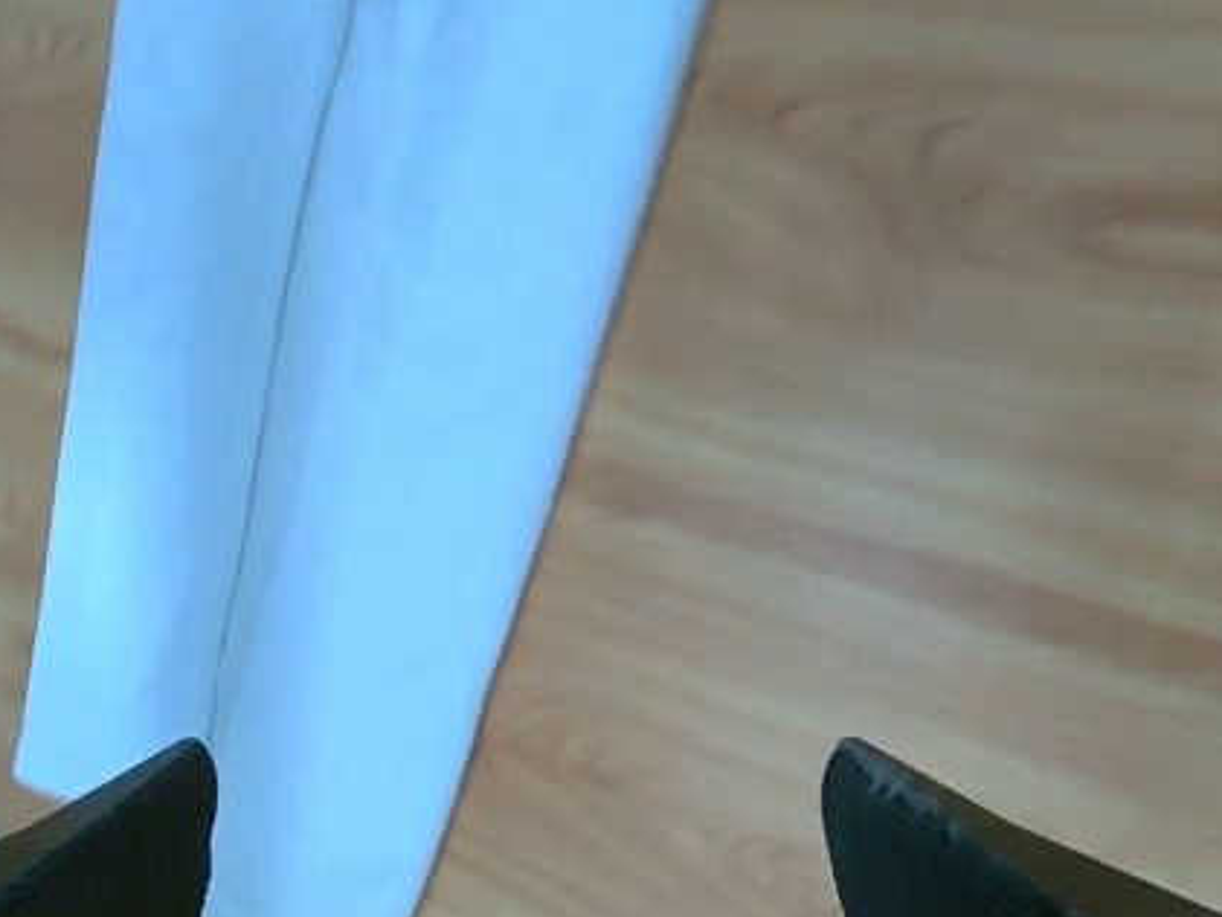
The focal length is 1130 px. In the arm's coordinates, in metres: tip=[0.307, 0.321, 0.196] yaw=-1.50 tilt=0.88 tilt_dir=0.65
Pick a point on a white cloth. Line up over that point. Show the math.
White cloth: pixel (378, 149)
Where the gripper would land: (904, 597)
Offset right in the image ≈ -0.173 m
Offset up in the image ≈ 0.135 m
Image right, in the arm's axes = (cos(yaw), sin(yaw)) = (cos(-1.50), sin(-1.50)) = (0.071, -0.997)
Image up, in the arm's axes = (-sin(yaw), cos(yaw)) = (0.997, 0.071)
Move = offset right · image right + offset up · image up = -0.173 · (0.071, -0.997) + 0.135 · (0.997, 0.071) = (0.122, 0.182) m
Goal = tip + move = (0.307, 0.321) + (0.122, 0.182) = (0.429, 0.503) m
Length of the move = √(0.122² + 0.182²) = 0.219 m
Lined up to begin with (within 0.02 m)? 0.219 ≥ 0.02, so no
